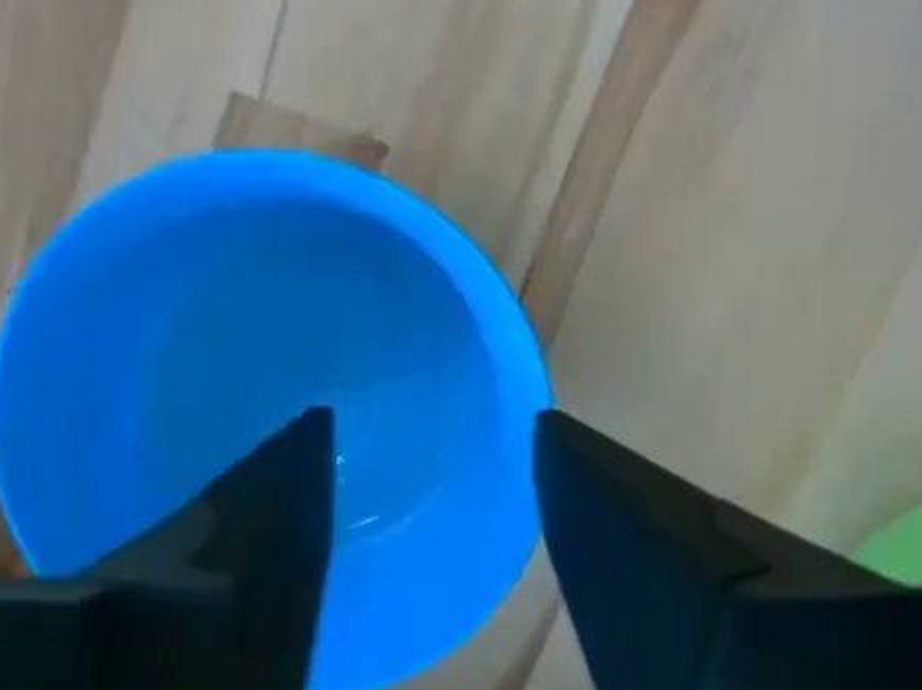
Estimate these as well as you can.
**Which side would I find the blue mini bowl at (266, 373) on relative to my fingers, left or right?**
Looks like left.

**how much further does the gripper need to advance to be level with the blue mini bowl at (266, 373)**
Around 5.3 centimetres forward.

